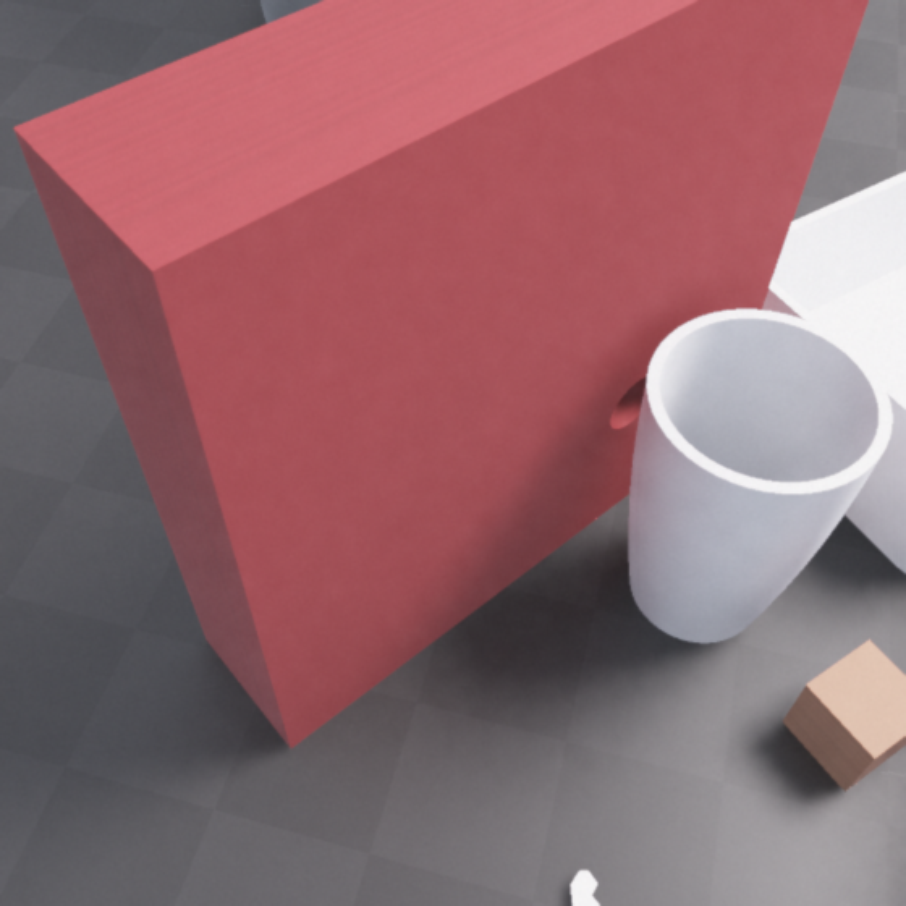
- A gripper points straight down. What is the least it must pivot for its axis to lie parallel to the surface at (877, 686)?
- About 90 deg
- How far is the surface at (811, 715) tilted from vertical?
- About 0 deg
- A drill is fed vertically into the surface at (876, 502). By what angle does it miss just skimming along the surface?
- About 0 deg
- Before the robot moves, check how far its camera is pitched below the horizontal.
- About 52 deg
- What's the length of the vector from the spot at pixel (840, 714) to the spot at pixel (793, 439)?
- About 7 cm
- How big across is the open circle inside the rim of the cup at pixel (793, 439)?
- About 5 cm
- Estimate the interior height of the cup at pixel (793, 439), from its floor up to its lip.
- About 8 cm
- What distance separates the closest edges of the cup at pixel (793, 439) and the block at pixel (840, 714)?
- About 2 cm
